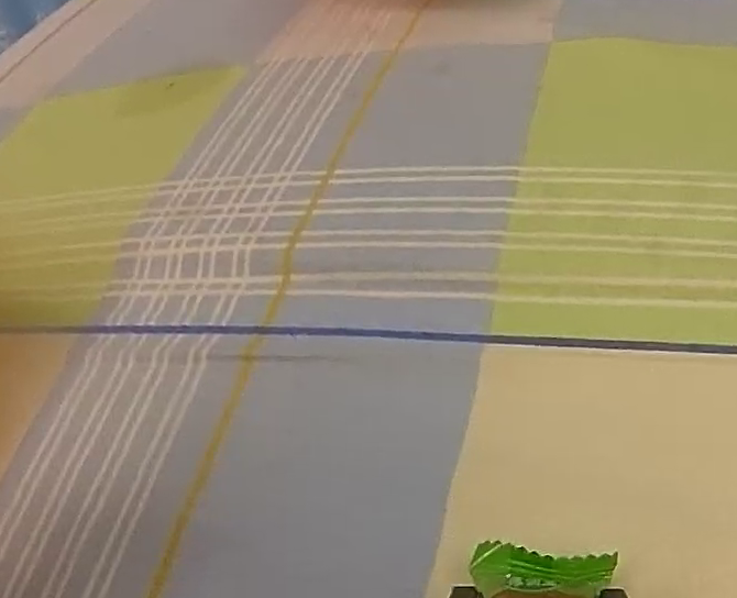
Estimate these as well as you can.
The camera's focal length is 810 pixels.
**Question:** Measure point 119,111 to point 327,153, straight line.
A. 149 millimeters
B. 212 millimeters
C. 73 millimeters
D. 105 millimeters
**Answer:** A

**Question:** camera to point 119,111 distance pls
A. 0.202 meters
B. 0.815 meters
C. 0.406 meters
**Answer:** C

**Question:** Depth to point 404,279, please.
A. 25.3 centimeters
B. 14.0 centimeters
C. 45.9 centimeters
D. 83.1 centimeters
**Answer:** A

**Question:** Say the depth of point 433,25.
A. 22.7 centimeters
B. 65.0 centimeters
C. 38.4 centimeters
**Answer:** C

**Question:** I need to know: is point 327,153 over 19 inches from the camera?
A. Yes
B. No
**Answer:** B

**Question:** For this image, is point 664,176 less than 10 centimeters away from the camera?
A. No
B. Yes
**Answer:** A

